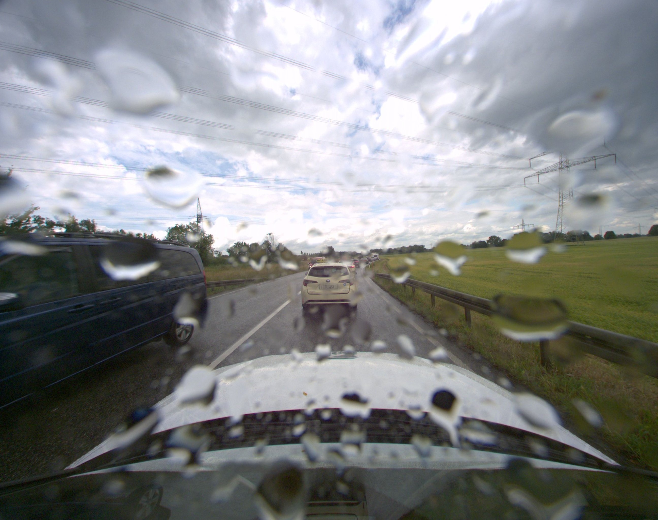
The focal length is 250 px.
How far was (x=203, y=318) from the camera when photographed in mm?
5298

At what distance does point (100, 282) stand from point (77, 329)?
24.3 inches

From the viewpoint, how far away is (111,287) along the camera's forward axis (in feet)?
10.2

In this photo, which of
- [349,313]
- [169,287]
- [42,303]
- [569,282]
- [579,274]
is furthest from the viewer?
[579,274]

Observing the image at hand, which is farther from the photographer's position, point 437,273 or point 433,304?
point 437,273

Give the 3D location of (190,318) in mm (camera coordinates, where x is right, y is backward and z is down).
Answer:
(-2771, -4752, 1134)

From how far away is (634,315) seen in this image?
8.26 meters

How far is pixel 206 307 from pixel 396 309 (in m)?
5.14

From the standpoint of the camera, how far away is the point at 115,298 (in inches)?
127

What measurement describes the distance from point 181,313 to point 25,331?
2256mm

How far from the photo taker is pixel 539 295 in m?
13.0

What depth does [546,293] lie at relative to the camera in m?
13.2

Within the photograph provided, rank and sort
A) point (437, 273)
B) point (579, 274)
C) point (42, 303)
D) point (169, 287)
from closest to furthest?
point (42, 303), point (169, 287), point (579, 274), point (437, 273)

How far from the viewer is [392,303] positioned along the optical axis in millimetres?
8376

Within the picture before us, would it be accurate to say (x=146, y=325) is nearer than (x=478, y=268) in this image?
Yes

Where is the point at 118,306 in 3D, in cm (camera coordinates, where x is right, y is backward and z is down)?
(-282, -323, 62)

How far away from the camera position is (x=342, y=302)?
6948mm

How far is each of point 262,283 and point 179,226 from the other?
60.1m

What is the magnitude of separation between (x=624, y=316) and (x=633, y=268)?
21425mm

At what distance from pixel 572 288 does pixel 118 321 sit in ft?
64.7

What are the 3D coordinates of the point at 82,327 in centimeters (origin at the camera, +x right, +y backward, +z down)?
(-285, -280, 77)

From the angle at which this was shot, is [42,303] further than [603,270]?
No

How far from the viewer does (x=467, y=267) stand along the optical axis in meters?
35.3
